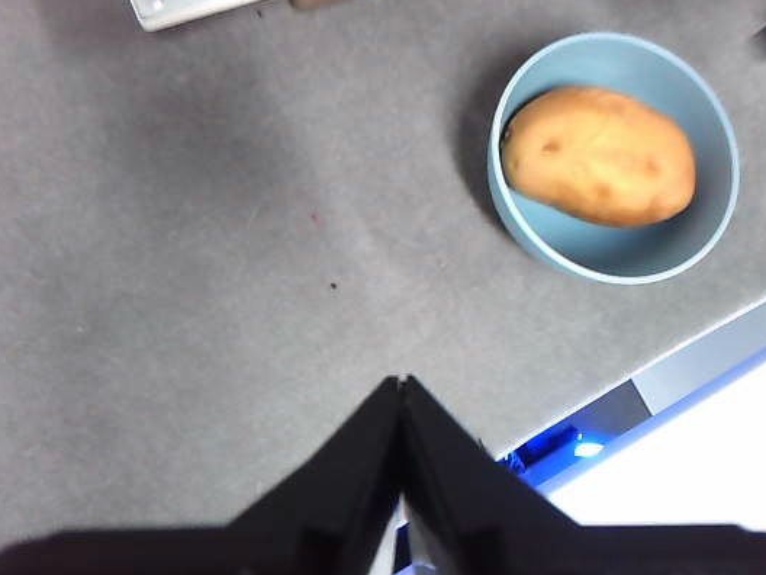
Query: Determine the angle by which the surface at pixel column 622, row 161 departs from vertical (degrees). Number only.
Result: 78
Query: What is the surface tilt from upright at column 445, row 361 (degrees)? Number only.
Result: 90
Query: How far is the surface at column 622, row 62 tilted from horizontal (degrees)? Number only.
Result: 70
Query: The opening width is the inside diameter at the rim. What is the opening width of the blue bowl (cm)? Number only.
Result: 11.3
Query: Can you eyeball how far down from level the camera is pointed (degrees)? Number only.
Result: 79
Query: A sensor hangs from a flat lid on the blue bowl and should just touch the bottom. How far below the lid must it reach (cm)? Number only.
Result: 5.3
